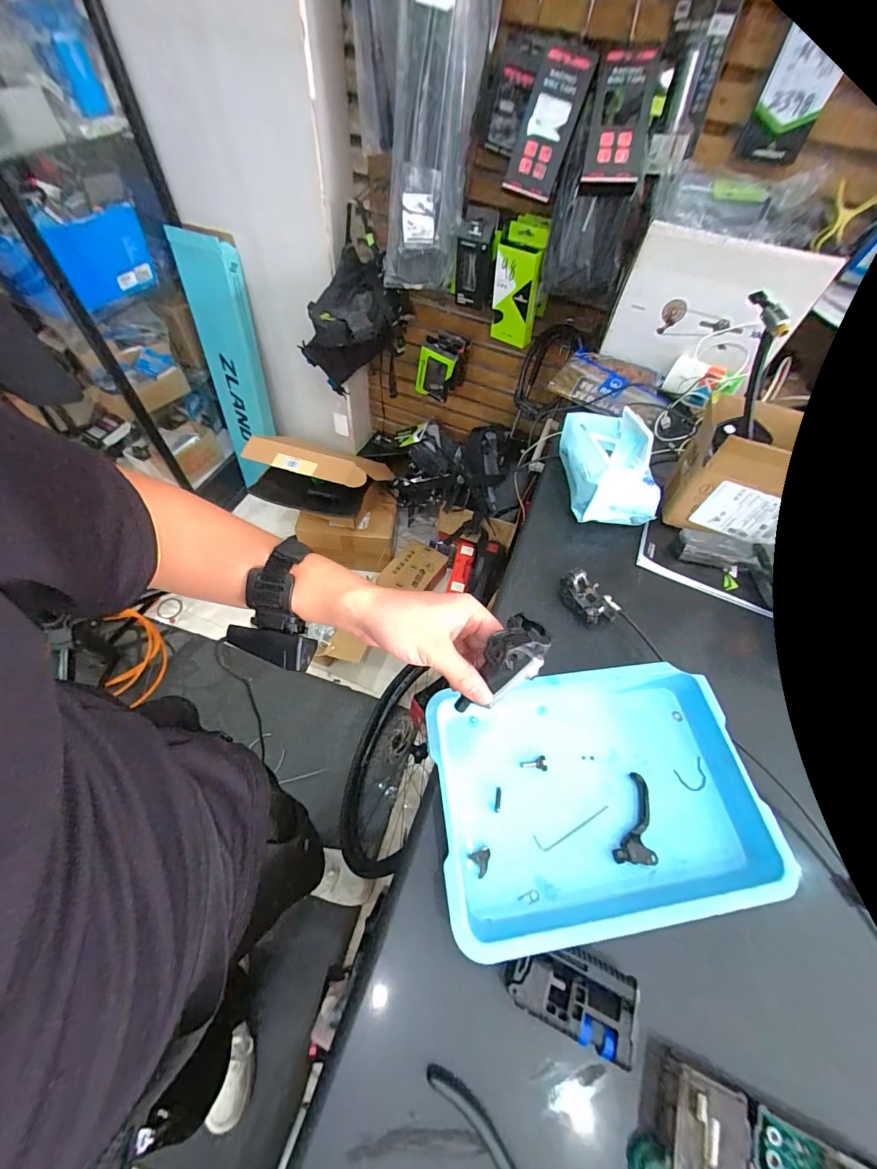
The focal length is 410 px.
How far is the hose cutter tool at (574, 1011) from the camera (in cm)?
33.7
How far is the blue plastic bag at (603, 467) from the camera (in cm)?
62.5
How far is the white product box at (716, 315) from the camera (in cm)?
76.4
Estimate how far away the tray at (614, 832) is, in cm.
41.6
